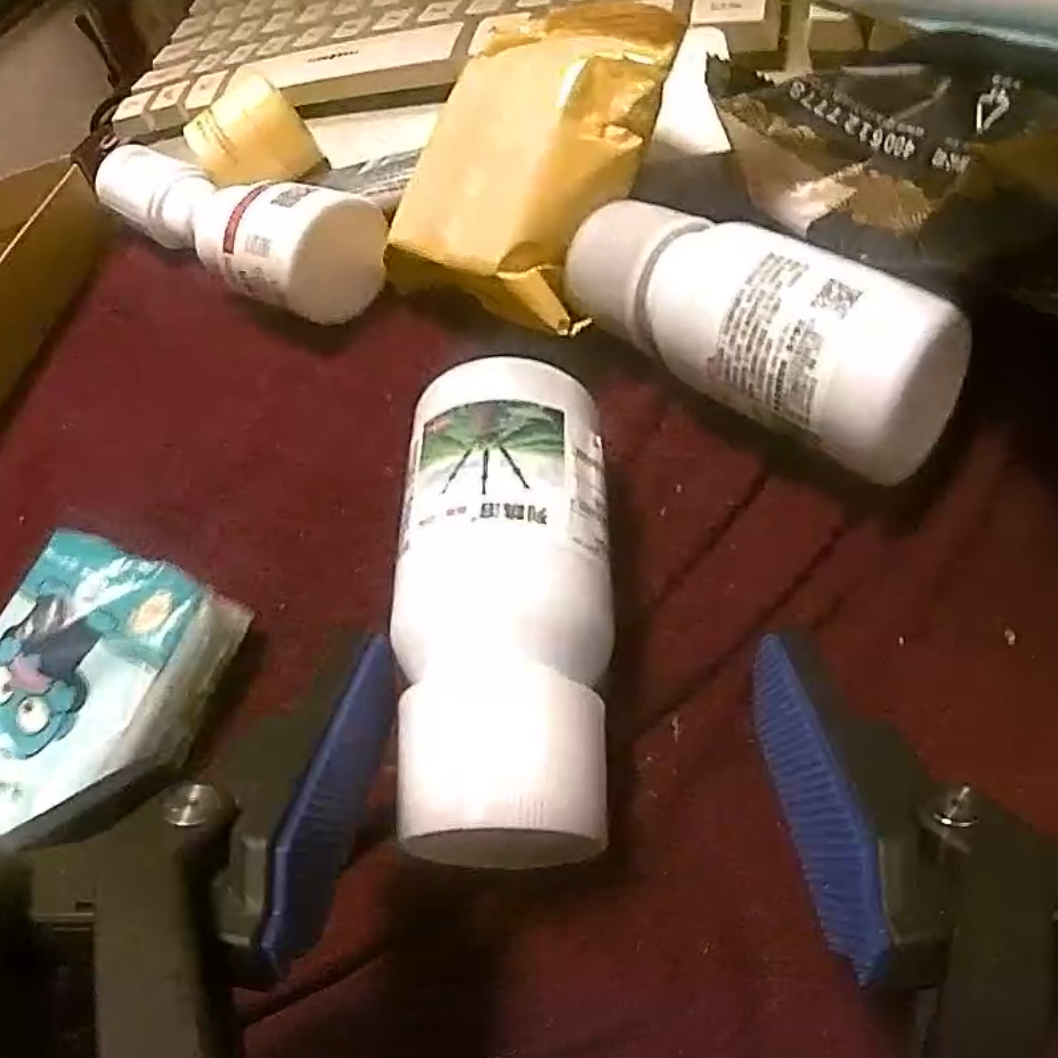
Out of the black snack bag at column 1026, row 170 and the yellow packet at column 540, row 134, closest to the camera is the black snack bag.
For the white bottle at column 843, row 356, the width is 32 millimetres.
As far as I can tell, the white bottle at column 843, row 356 is 123 millimetres from the camera.
